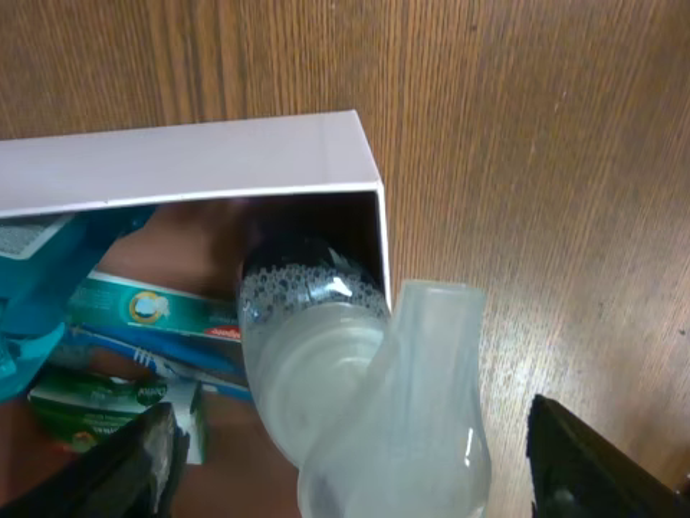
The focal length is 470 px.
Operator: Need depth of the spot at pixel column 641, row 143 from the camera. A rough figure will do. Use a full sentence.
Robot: Relative to the camera, the spot at pixel column 641, row 143 sits at a depth of 224 mm.
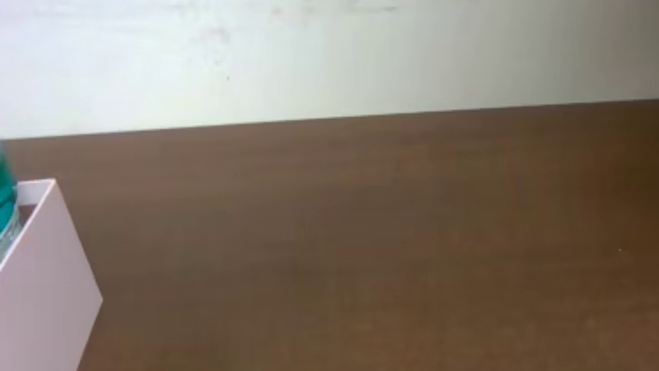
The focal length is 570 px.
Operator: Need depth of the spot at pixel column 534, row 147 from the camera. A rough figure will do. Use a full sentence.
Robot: Relative to the camera, the spot at pixel column 534, row 147 sits at a depth of 533 mm.
